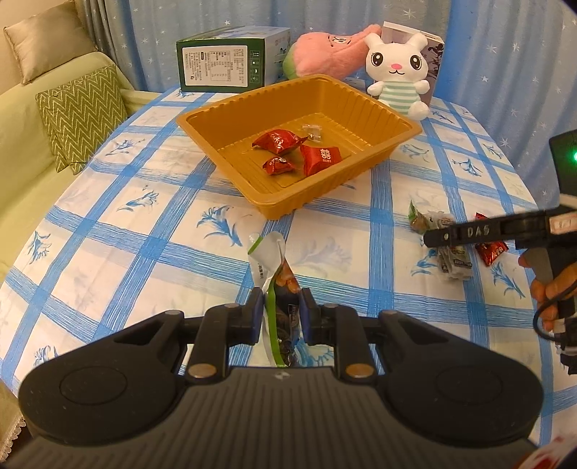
Compute the depth of the white bunny plush at (396, 72) in camera coordinates. Round it. Answer in a sentence.
The camera is separated from the white bunny plush at (396, 72) by 16 inches.
I'm wondering how far the green box at (223, 63) is from the white bunny plush at (396, 72). Round it. Answer in a sentence.
Going straight from the white bunny plush at (396, 72) to the green box at (223, 63) covers 14 inches.
Is the pink plush at (324, 47) nearer to the camera than the surface at (345, 181), or the other way round? Answer in a sentence.
For the surface at (345, 181) versus the pink plush at (324, 47), closer to the camera is the surface at (345, 181).
The green box at (223, 63) closer than 9 inches to the lens?
no
Is the surface at (201, 241) nearer to the camera than the surface at (331, 119), or the other way round? Answer in a sentence.
Looking at the surface at (331, 119) and the surface at (201, 241), the camera sits closer to the surface at (201, 241).
Along the viewing direction, how far away is the surface at (413, 294)? Round it. Answer in a sentence.
The camera sees the surface at (413, 294) at a depth of 9 inches.
